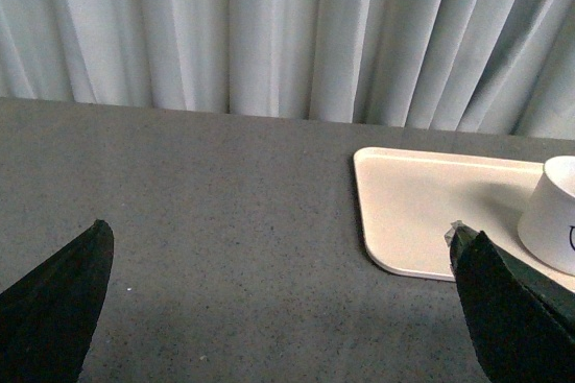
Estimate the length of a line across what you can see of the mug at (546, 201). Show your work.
Real size ~ 9.8 cm
Edge pixels: (546, 161), (546, 263)
Apparent size = 263 - 161 = 102 px
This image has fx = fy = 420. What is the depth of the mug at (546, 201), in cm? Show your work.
Depth = focal length * real size / apparent size = 420 * 9.8 / 102 = 40.4 cm
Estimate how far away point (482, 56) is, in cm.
57.0
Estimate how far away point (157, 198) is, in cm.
48.7
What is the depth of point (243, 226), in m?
0.447
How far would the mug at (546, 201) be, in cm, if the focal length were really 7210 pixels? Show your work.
Depth = focal length * real size / apparent size = 7210 * 9.8 / 102 = 692.7 cm
